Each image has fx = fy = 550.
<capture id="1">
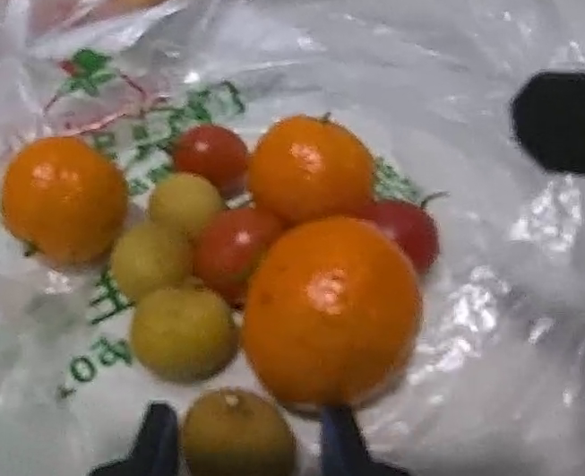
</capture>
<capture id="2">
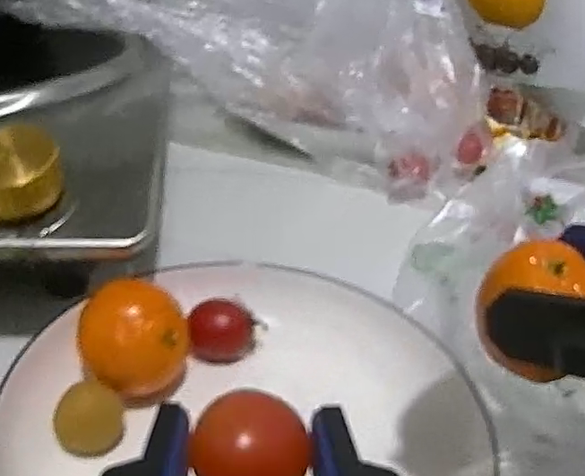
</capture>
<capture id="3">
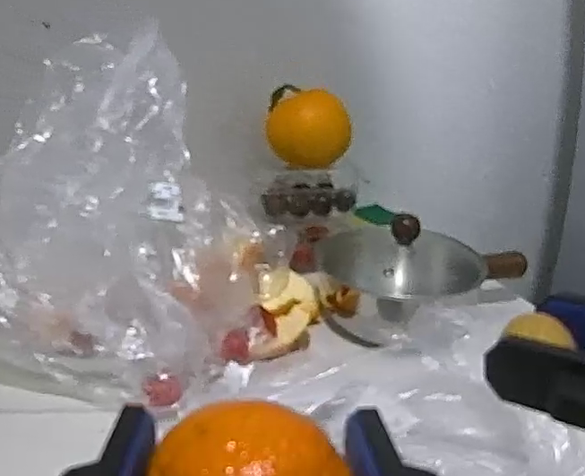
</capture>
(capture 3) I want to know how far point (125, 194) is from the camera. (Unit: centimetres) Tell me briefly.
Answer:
Close to 38.5 centimeters.
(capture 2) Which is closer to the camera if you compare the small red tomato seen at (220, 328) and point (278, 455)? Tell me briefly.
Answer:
Point (278, 455), I think.
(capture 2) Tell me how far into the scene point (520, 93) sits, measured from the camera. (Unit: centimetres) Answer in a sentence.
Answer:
The depth is 52.5 centimeters.
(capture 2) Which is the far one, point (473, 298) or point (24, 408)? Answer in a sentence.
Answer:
Point (473, 298) is further away.
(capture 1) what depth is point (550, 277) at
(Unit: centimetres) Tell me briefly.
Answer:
Close to 15.6 centimeters.
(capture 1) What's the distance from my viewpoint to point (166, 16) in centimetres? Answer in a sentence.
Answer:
Its depth is about 22.9 centimeters.
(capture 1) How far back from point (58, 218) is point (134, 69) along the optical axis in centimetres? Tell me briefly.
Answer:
Roughly 6.6 centimeters.
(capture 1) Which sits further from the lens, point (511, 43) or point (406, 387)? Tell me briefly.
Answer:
Farther: point (511, 43)
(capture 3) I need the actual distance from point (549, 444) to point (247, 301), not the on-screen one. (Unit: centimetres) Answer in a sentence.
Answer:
I get 26.3 centimeters.
